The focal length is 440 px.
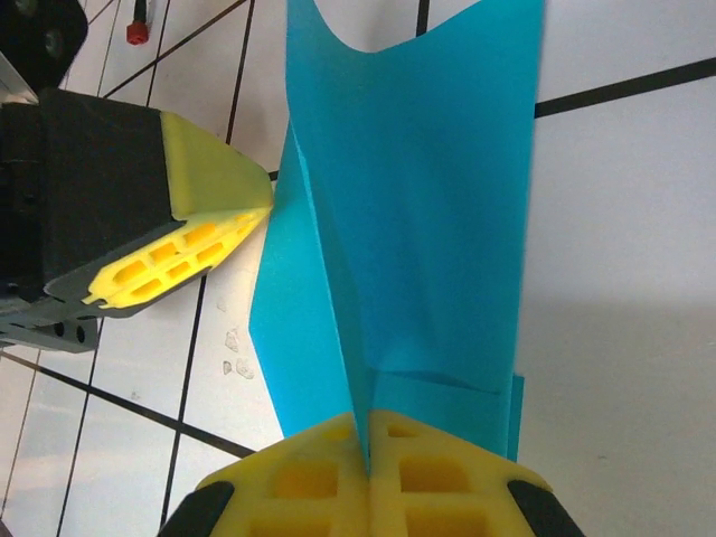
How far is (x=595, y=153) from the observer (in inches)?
3.75

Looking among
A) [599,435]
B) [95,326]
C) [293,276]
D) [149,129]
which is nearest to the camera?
[599,435]

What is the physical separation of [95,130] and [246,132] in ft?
0.241

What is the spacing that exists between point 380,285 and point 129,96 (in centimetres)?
26.6

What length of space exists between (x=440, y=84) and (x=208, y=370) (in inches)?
5.16

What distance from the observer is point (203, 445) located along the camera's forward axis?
0.164m

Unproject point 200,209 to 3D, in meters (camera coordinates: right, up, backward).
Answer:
(-0.044, 0.018, -0.125)

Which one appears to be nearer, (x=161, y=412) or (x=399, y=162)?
(x=399, y=162)

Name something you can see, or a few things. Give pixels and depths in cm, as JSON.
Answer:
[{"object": "paper", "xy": [436, 224], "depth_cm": 11.5}]

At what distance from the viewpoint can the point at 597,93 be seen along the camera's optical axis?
9.8 cm

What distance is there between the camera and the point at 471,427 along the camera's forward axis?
0.100 metres

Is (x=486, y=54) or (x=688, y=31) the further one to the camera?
(x=486, y=54)

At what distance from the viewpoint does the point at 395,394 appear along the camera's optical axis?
110mm

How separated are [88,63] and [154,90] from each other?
16.9 cm

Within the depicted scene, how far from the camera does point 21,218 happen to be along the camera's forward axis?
0.119 meters

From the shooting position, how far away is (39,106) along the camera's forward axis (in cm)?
12.4

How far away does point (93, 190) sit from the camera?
118 mm

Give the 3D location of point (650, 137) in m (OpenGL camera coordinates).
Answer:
(0.060, 0.028, -0.089)
